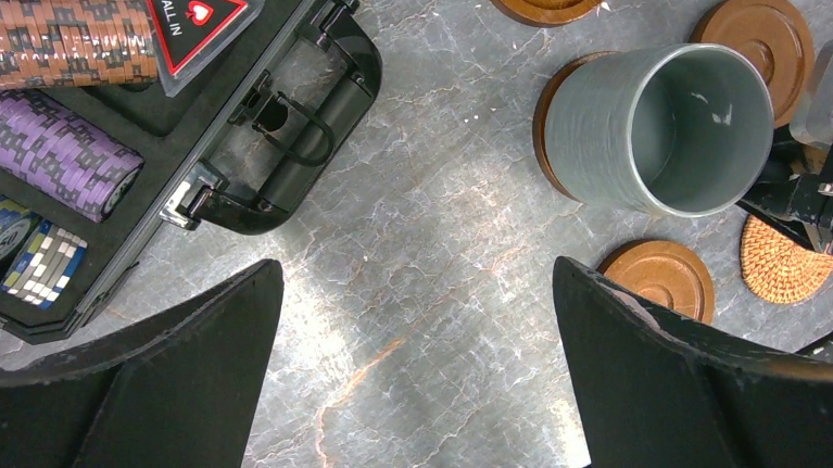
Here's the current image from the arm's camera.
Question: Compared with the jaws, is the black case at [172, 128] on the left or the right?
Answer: left

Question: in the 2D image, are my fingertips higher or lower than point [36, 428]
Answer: higher

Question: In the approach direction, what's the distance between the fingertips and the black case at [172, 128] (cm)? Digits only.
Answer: 10.9

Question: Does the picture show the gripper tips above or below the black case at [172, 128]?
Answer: below

